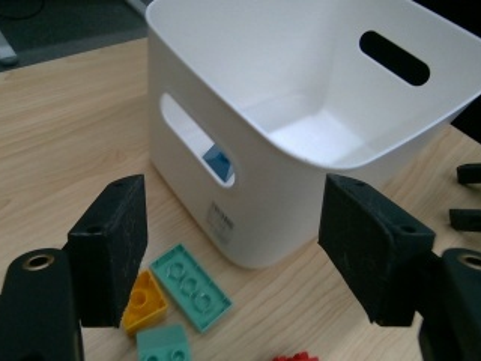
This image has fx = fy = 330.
### Ranked by vertical place in the image, with rank 1 nearest the top edge, which of the small teal brick at (163, 345) or the flat teal brick at (193, 286) has the higher-numbered rank?
the small teal brick

### Which direction of camera yaw, right or left, would bring the small teal brick at (163, 345) closer to the middle of the image?
left

### Suppose the picture is drawn on a screen starting at its bottom row. Which shows up first, the small teal brick at (163, 345) or the flat teal brick at (193, 286)?
the small teal brick

